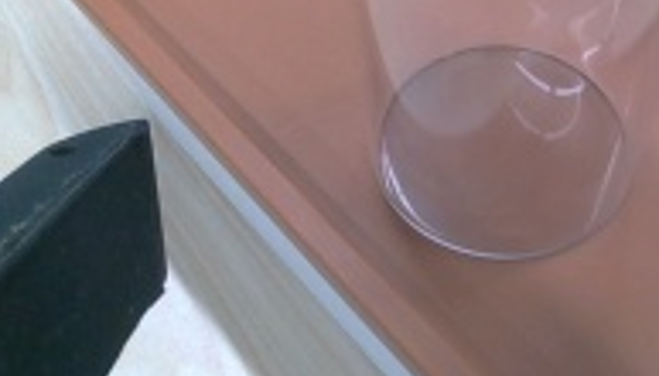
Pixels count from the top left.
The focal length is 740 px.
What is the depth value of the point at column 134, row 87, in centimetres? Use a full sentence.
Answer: The estimated depth of the point at column 134, row 87 from the camera is 32.0 centimetres.
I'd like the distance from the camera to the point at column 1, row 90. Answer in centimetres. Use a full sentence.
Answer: The point at column 1, row 90 sits 33.0 centimetres from the camera.
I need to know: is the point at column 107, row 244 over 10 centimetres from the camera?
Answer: No.
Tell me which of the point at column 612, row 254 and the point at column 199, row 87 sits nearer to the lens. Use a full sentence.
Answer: The point at column 612, row 254 and the point at column 199, row 87 differ in depth, and the closer of them is the point at column 612, row 254.
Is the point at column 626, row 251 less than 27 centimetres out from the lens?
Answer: Yes.
